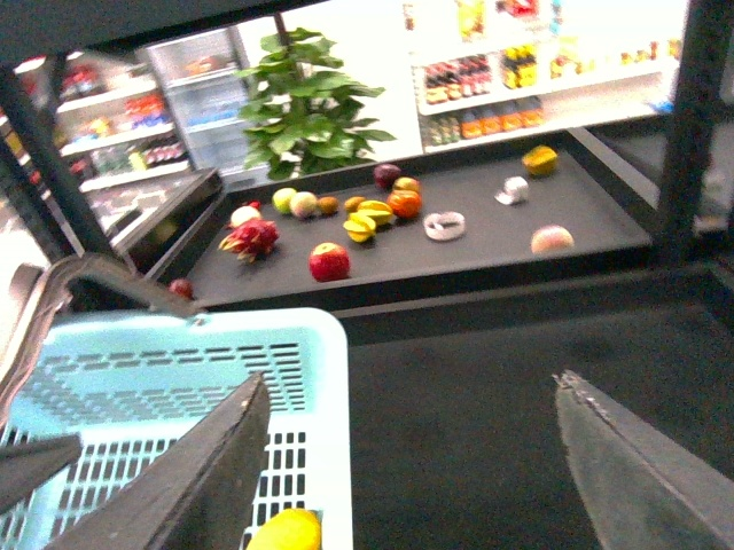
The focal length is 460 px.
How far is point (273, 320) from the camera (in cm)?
39.4
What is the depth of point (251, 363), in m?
0.428
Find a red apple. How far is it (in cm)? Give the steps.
Location: (329, 261)
Edge pixels: (309, 262), (350, 262)
Span in pixels = 350 − 309 = 41 px
True span ≈ 9.2 cm
Distance from the camera = focal length × true span / span in pixels = 460 × 9.2 / 41 = 103.2 cm
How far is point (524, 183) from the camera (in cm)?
118.8
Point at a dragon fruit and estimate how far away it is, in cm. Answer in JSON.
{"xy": [249, 238], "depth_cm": 115.9}
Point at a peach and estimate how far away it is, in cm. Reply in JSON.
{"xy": [552, 238], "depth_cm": 92.8}
